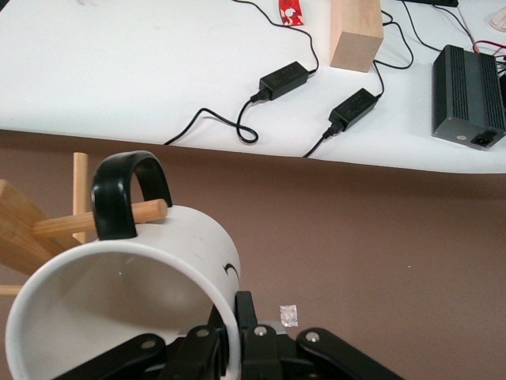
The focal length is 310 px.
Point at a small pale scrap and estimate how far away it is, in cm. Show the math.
Position in the image: (288, 312)
Endpoints: (288, 306), (289, 326)
Apparent size = √((289 - 288)² + (326 - 306)²) = 20 px
Real size ≈ 2.8 cm
Depth = focal length · real size / apparent size = 310 · 2.8 / 20 = 43.4 cm
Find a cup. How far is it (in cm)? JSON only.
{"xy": [153, 277], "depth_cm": 20.7}
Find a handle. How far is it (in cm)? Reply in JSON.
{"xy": [111, 201], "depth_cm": 12.6}
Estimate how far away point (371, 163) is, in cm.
60.1
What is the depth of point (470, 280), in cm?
49.3
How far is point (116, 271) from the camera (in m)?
0.195
